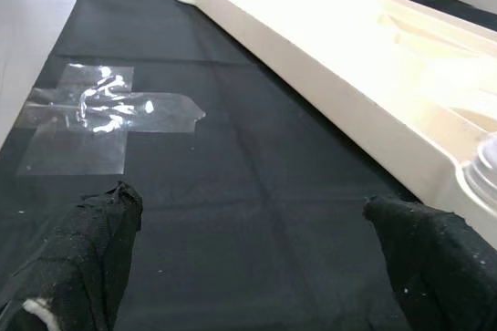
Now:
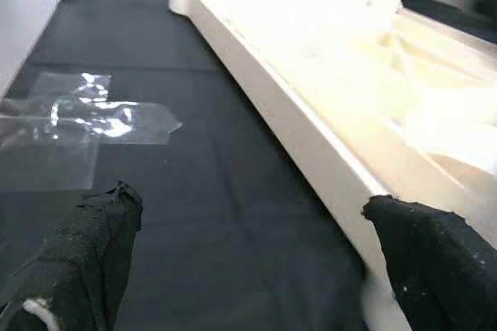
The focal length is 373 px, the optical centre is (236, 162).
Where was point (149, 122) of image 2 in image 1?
[173, 112]
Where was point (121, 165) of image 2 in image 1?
[150, 151]
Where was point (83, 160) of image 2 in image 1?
[114, 146]
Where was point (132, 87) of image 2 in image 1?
[154, 78]
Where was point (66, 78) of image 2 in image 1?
[91, 69]
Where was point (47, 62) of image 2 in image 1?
[72, 54]
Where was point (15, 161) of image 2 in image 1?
[49, 147]
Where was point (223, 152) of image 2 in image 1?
[248, 140]
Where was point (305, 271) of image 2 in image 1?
[332, 251]
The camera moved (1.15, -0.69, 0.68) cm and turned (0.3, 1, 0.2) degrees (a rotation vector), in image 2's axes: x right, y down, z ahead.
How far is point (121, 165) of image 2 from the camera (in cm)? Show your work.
Same point in image 1: (150, 151)
Lens distortion: small
Without the rotation = (150, 151) rotated by (-0.3, -1, -0.2) degrees = (143, 153)
Disparity in x = 143 - 121 = 22 px
Pixels from centre = 143 - 236 = -93 px
Depth = (focal length × move right - pixels from centre × move ahead) / disparity = (373 × 1.15 - (-93) × 0.68) / 22 = (428.95 - (-63.24)) / 22 = 492.19 / 22 = 22.4 cm
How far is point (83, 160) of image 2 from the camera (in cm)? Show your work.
Same point in image 1: (114, 146)
Lens distortion: small
Without the rotation = (114, 146) rotated by (-0.3, -1, -0.2) degrees = (107, 148)
Disparity in x = 107 - 83 = 24 px
Pixels from centre = 107 - 236 = -129 px
Depth = (focal length × move right - pixels from centre × move ahead) / disparity = (373 × 1.15 - (-129) × 0.68) / 24 = (428.95 - (-87.72)) / 24 = 516.67 / 24 = 21.5 cm
